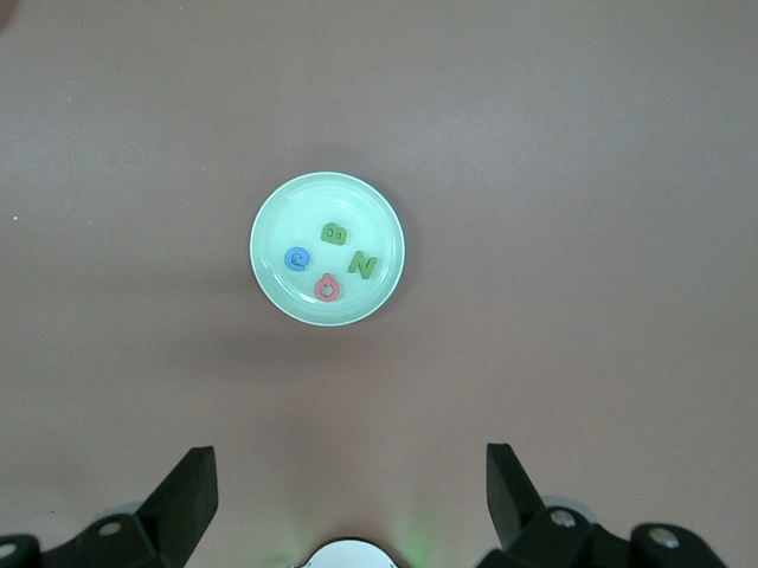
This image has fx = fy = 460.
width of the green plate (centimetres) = 19.8
